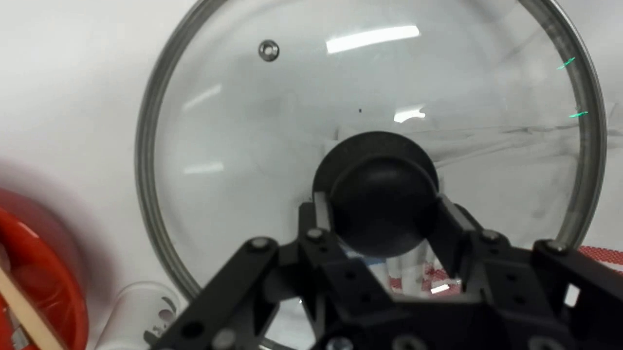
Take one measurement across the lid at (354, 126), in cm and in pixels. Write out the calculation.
Actual size: about 24.9 cm
Edges: (136, 156), (600, 94)
Size in pixels = sqrt((600 - 136)^2 + (156 - 94)^2) = 468 px
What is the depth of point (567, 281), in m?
0.110
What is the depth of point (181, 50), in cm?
19.3
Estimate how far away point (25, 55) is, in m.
0.208
